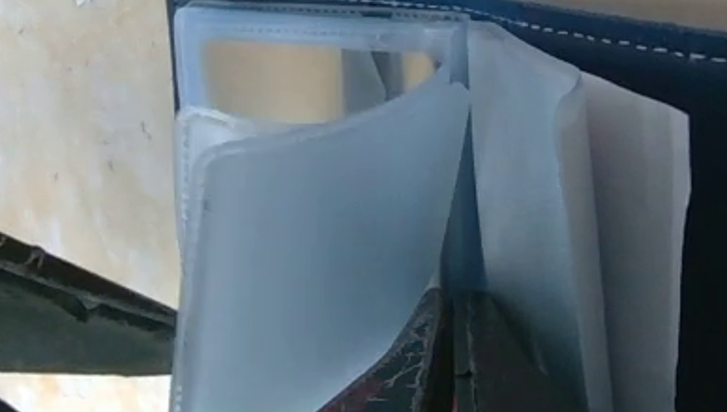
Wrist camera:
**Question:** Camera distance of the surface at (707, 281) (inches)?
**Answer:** Somewhere near 4.6 inches.

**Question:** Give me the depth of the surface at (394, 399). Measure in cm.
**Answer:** Its depth is about 9.2 centimetres.

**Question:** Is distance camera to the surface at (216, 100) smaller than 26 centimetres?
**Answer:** Yep

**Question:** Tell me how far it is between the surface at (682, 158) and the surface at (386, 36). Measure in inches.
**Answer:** I get 2.3 inches.

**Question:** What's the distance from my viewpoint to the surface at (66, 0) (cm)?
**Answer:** Depth: 22.3 centimetres.

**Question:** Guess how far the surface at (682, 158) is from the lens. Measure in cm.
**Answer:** The surface at (682, 158) sits about 11.5 centimetres away.

